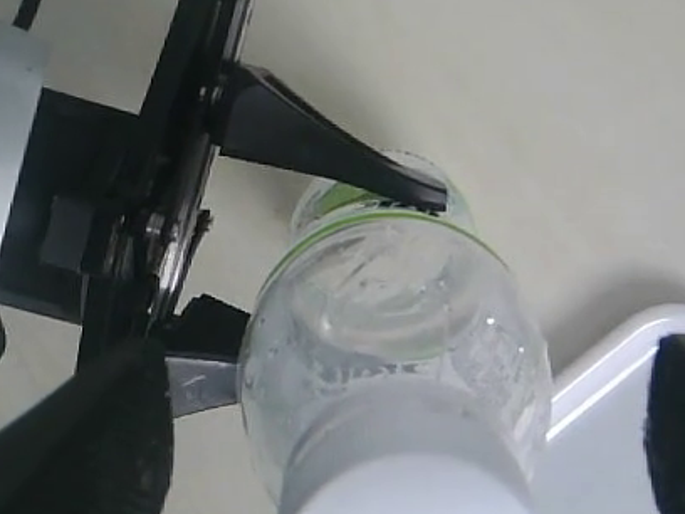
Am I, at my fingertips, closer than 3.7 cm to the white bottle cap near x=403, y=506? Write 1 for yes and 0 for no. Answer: 1
